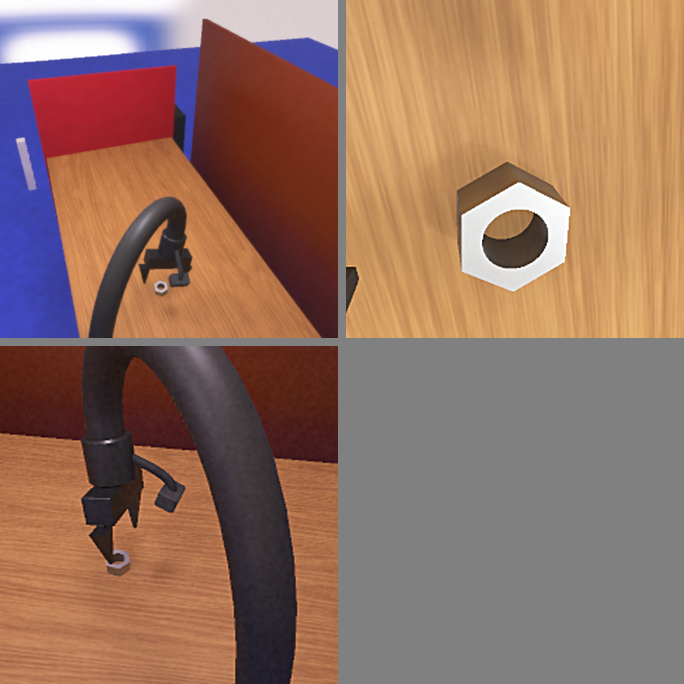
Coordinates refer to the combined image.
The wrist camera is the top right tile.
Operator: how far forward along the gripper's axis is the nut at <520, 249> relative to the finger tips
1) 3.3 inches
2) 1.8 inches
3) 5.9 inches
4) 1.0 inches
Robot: 2
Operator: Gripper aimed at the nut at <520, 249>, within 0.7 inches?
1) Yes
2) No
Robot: 2
